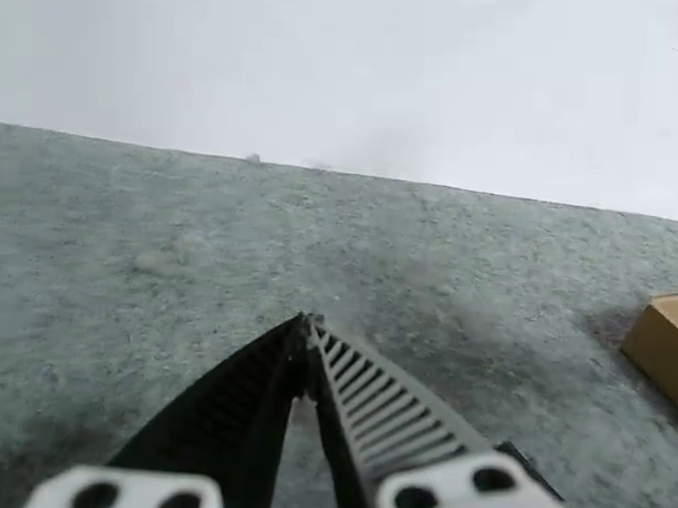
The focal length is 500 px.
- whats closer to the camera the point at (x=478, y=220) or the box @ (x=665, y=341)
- the box @ (x=665, y=341)
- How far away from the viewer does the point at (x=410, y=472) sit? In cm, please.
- approximately 7.9 cm
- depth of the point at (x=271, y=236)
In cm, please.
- approximately 36.5 cm
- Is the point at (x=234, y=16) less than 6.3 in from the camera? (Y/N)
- N
